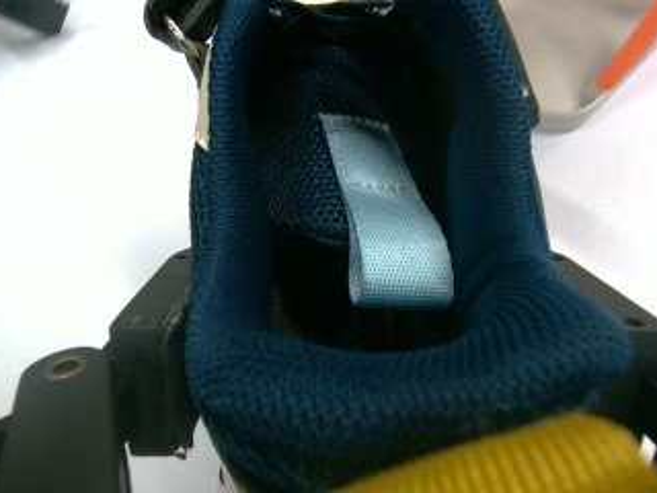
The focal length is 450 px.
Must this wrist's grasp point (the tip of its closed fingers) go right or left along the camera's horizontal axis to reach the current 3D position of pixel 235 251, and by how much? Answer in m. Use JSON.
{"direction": "left", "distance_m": 0.023}

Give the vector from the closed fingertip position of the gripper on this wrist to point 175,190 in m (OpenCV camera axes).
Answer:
(-0.079, -0.033, 0.096)

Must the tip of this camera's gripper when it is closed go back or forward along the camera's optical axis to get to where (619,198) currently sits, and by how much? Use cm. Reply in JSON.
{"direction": "forward", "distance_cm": 8.6}

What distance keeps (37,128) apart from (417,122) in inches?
8.92

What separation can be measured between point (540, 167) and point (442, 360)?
0.17 metres

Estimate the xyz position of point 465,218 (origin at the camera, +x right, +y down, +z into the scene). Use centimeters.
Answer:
(2.5, -0.5, 8.3)

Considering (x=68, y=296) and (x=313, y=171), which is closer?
(x=313, y=171)

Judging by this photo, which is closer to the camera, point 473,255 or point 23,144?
point 473,255

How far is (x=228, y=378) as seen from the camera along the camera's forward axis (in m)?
0.06

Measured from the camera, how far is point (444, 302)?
0.276 feet

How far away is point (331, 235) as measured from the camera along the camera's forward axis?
0.285 ft

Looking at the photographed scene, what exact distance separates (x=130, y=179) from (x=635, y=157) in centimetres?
23.9

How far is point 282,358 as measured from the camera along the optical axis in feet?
0.21

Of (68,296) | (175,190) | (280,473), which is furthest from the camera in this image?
(175,190)

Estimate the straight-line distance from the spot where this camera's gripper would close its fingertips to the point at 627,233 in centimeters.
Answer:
14.3

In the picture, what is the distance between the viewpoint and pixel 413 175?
0.10m

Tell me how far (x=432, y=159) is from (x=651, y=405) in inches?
2.27

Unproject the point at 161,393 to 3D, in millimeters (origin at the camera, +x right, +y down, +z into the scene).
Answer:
(-27, 24, 72)

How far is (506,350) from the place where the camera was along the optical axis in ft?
0.20

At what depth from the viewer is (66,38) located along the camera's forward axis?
0.27 metres

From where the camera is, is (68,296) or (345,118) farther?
(68,296)

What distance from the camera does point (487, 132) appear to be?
0.261 feet

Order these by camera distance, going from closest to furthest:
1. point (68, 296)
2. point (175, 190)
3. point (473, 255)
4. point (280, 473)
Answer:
point (280, 473) < point (473, 255) < point (68, 296) < point (175, 190)

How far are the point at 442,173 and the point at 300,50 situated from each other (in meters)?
0.04

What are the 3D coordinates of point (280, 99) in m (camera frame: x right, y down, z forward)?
(-0.010, -0.031, 0.095)

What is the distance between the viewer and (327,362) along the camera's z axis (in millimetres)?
64
